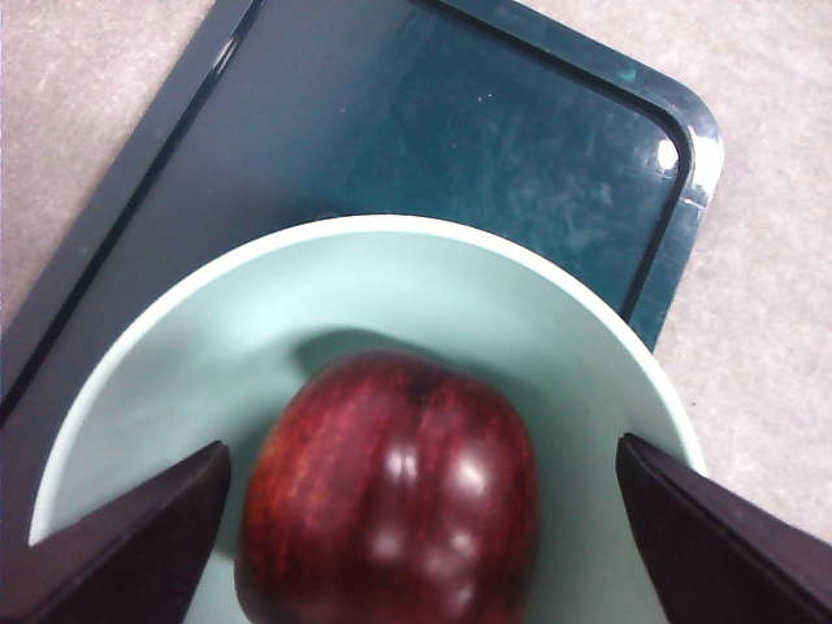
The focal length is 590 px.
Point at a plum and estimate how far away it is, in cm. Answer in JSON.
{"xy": [391, 494], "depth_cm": 10.7}
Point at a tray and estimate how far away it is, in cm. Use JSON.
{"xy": [455, 117], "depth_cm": 18.7}
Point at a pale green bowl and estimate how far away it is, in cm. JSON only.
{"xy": [391, 233], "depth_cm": 12.1}
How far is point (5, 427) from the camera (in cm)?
15.6
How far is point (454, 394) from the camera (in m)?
0.122
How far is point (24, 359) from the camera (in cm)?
15.9
